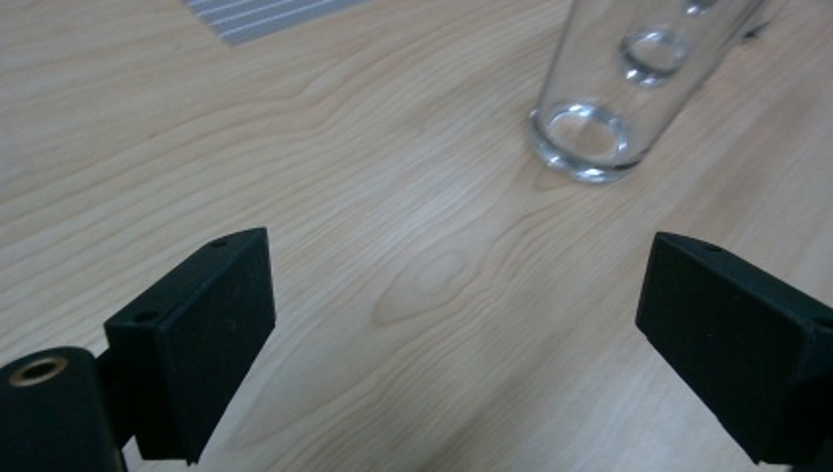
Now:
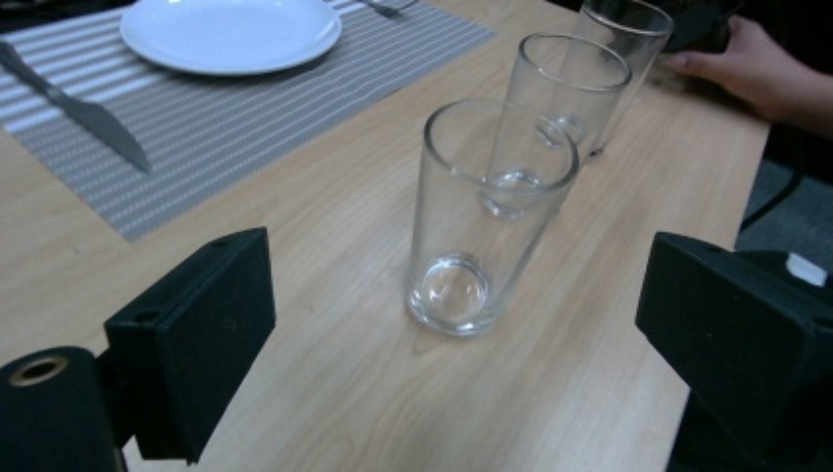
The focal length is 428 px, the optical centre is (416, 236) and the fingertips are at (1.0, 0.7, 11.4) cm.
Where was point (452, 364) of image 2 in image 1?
[580, 206]
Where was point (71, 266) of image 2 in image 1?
[172, 57]
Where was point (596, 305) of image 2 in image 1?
[751, 179]
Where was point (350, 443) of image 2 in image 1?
[462, 260]
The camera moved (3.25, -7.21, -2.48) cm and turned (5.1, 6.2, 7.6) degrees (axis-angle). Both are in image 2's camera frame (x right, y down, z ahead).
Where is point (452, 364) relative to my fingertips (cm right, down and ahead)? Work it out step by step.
In image 1: (580, 206)
Lens distortion: small
Corrected for the turn = (580, 206) rotated by (-5.1, -6.2, -7.6) degrees = (526, 227)
Disparity in y = 227 - 364 = -137 px
Pixels from centre = 227 - 236 = -9 px
Depth = (focal length * move down - pixels from centre * move ahead) / disparity = (428 * (-7.21) - (-9) * (-2.48)) / (-137) = (-3085.88 - 22.32) / (-137) = -3108.2 / (-137) = 22.7 cm
Right of the camera = (x - centre x) * depth / focal length = (452 - 416) * 22.7 / 428 = 1.9 cm
Down from the camera = (y - centre y) * depth / focal length = (364 - 236) * 22.7 / 428 = 6.8 cm
Offset = (right, down, depth) - fingertips = (1.9, 6.8, 22.7) - (1.0, 0.7, 11.4) = (0.9, 6.1, 11.3) cm
If I closed now, would that point be between the fingertips? no
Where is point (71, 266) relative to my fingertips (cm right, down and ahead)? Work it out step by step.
In image 1: (172, 57)
Lens distortion: small
Corrected for the turn = (172, 57) rotated by (-5.1, -6.2, -7.6) degrees = (95, 127)
Disparity in y = 127 - 266 = -139 px
Pixels from centre = 127 - 236 = -109 px
Depth = (focal length * move down - pixels from centre * move ahead) / disparity = (428 * (-7.21) - (-109) * (-2.48)) / (-139) = (-3085.88 - 270.32) / (-139) = -3356.2 / (-139) = 24.1 cm
Right of the camera ≈ -19.7 cm
Down from the camera ≈ 1.7 cm
Offset = (right, down, depth) - fingertips = (-19.7, 1.7, 24.1) - (1.0, 0.7, 11.4) = (-20.7, 1.0, 12.7) cm
If I closed now, would that point be between the fingertips? no
